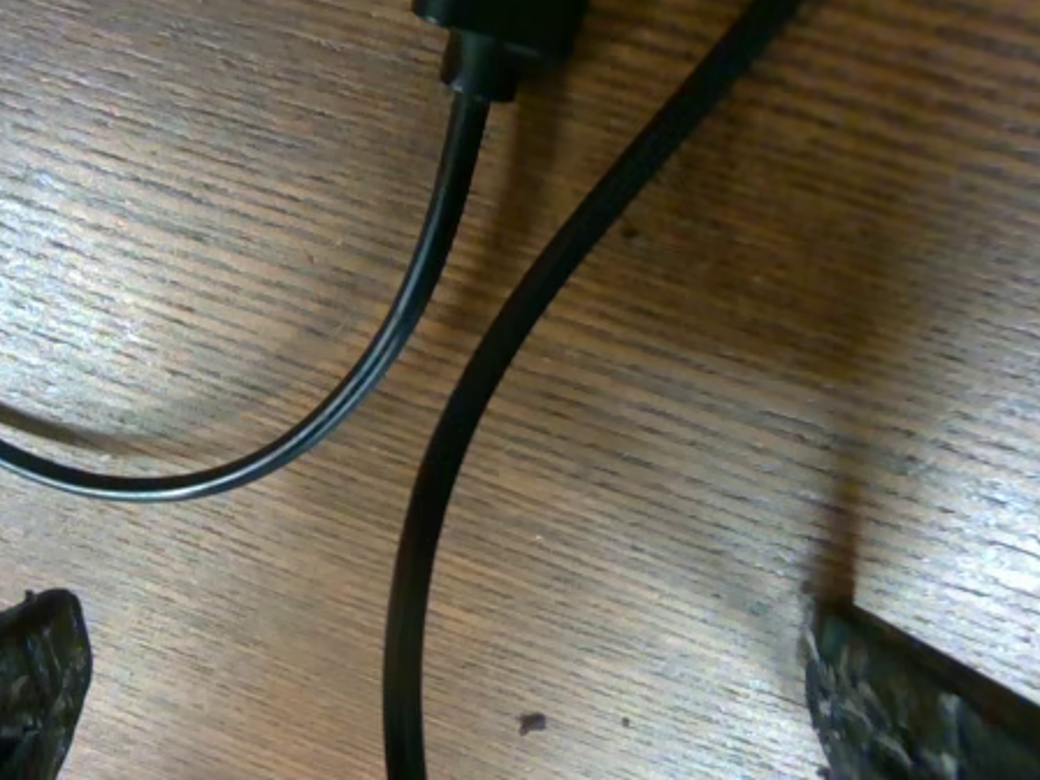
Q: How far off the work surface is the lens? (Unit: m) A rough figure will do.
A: 0.08 m.
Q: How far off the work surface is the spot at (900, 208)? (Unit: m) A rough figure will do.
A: 0.00 m.
